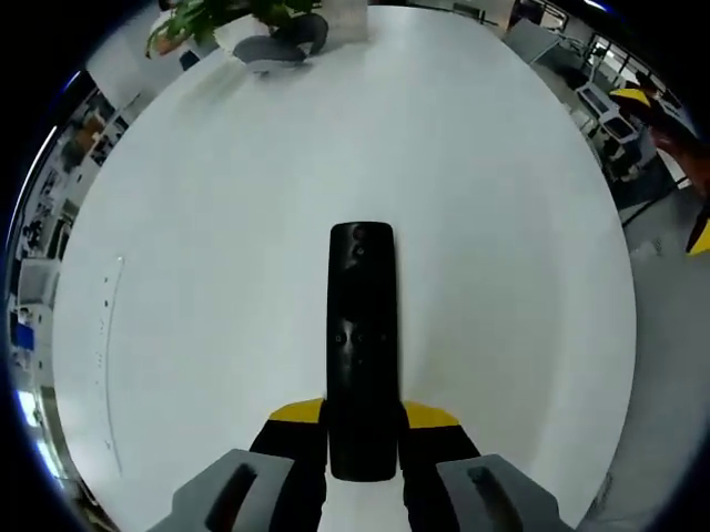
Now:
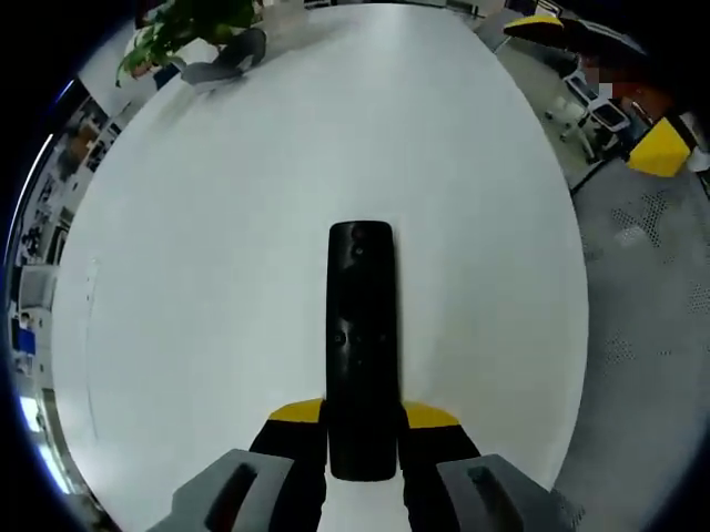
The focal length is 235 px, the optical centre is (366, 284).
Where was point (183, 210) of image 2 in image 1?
[275, 201]
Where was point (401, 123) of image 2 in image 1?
[512, 149]
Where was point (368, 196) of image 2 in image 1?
[513, 221]
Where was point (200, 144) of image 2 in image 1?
[276, 126]
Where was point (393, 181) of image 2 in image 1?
[526, 208]
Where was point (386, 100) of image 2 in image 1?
[490, 120]
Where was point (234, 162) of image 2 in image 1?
[346, 153]
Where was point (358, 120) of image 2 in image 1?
[477, 137]
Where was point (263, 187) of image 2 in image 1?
[404, 191]
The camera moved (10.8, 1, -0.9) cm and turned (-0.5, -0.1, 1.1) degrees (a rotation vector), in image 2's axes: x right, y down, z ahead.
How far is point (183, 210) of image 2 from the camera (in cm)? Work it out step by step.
Same point in image 1: (275, 201)
Lens distortion: too large to triangulate
Estimated depth ≈ 16.7 cm
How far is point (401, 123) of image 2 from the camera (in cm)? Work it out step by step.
Same point in image 1: (512, 149)
Lens distortion: too large to triangulate
Estimated depth ≈ 17.4 cm
